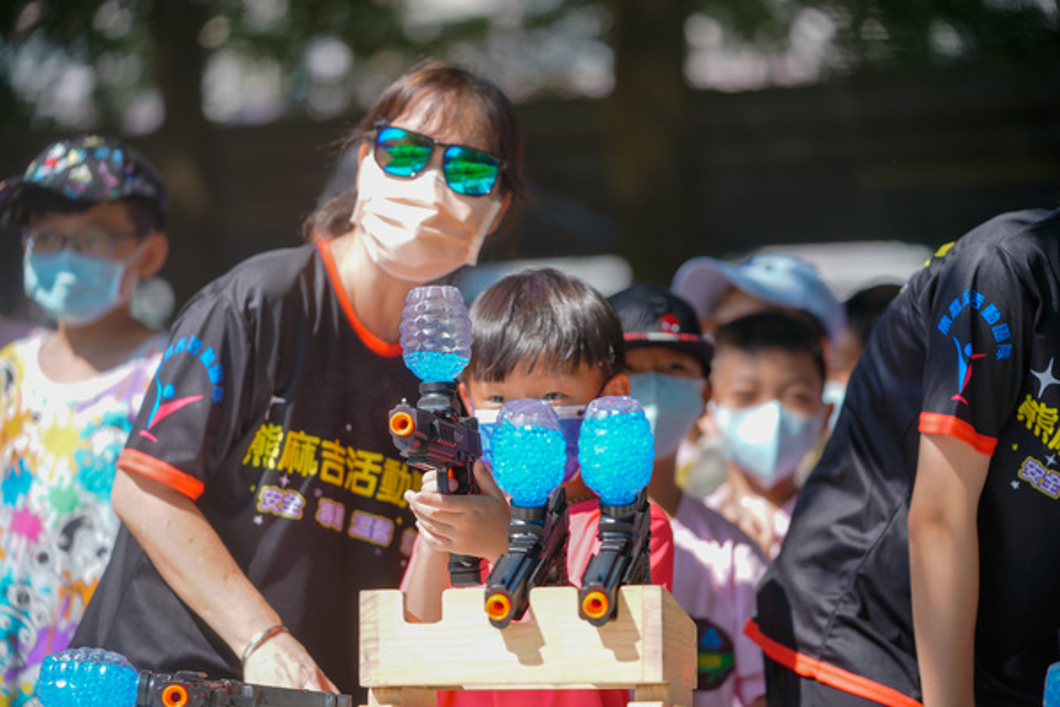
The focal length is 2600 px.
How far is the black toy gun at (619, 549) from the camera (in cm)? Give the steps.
Opposite edges: (638, 494), (605, 623)
True span ~ 20.0 cm
Span in the image = sqrt((638 - 605)**2 + (623 - 494)**2) = 133 px
Distance = focal length * true span / span in the image = 2600 * 20.0 / 133 = 391.0 cm
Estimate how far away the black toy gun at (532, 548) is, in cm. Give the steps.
Opposite edges: (562, 487), (496, 627)
True span ~ 23.4 cm
Span in the image = sqrt((562 - 496)**2 + (627 - 487)**2) = 155 px
Distance = focal length * true span / span in the image = 2600 * 23.4 / 155 = 392.5 cm
